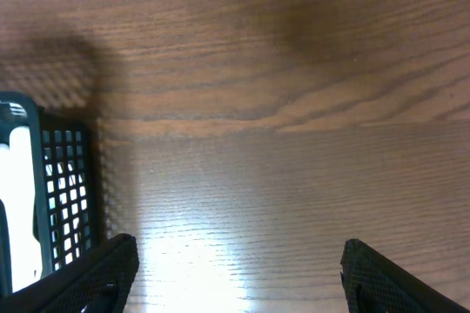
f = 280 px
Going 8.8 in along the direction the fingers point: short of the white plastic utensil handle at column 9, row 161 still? No.
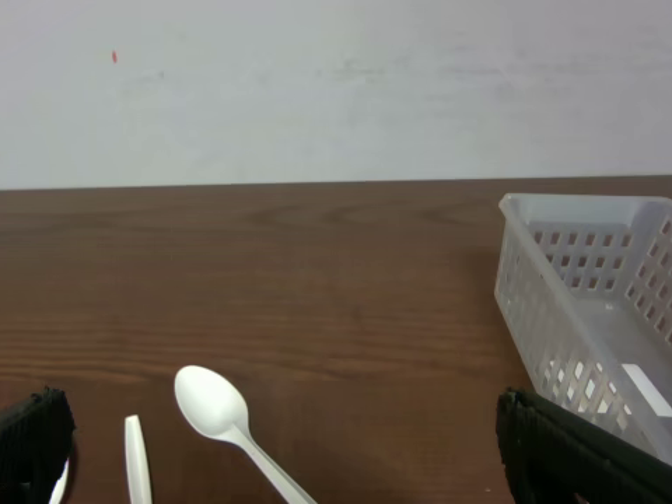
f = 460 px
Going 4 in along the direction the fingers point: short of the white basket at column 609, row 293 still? Yes.
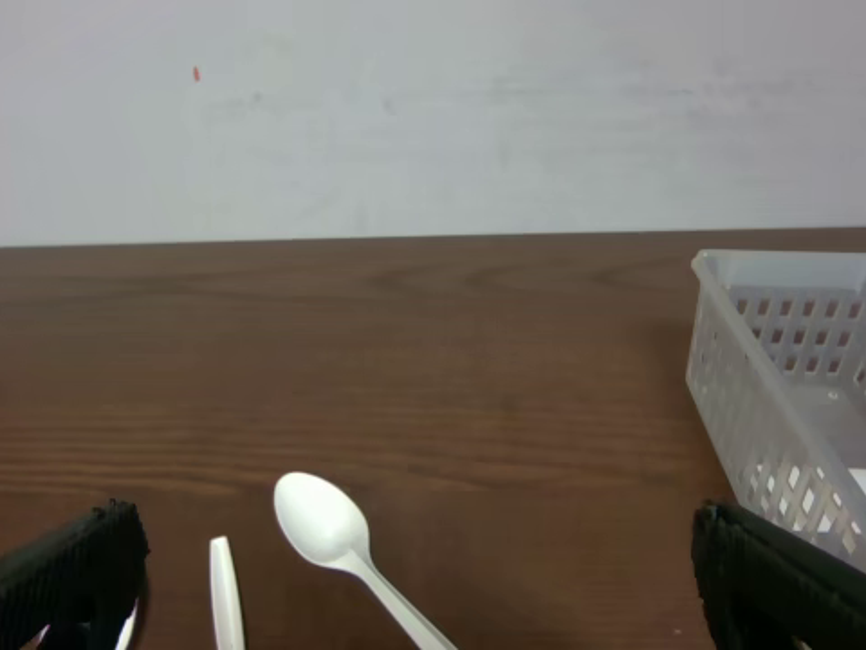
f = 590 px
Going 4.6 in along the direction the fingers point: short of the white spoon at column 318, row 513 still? Yes.
